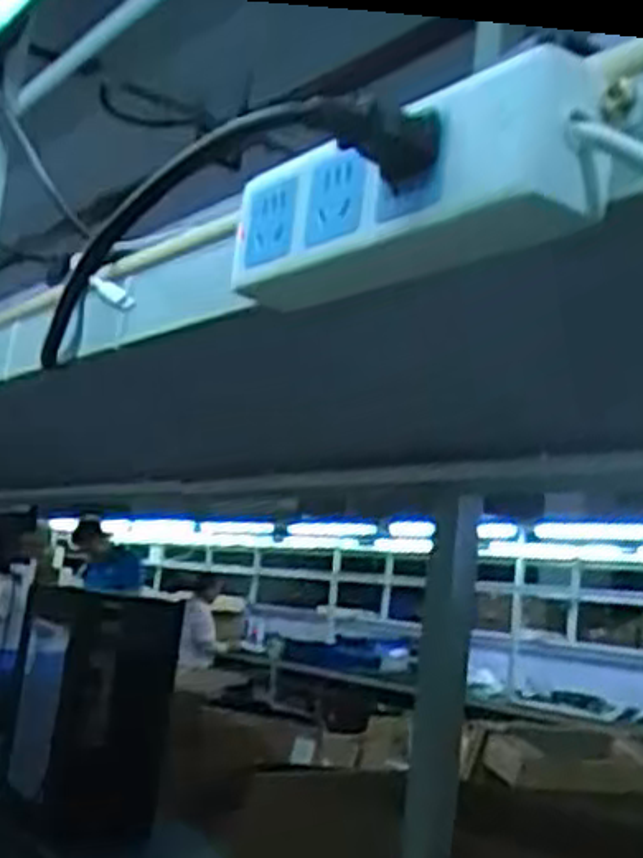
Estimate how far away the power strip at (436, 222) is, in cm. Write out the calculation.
Opposite edges: (231, 277), (611, 161)
True size ≈ 14.3 cm
Size in the image = √((611 − 231)² + (277 − 161)²) = 397 px
Focal length ≈ 1060 px
Distance from the camera = focal length × true size ÷ size in the image = 1060 × 14.3 ÷ 397 = 38.2 cm
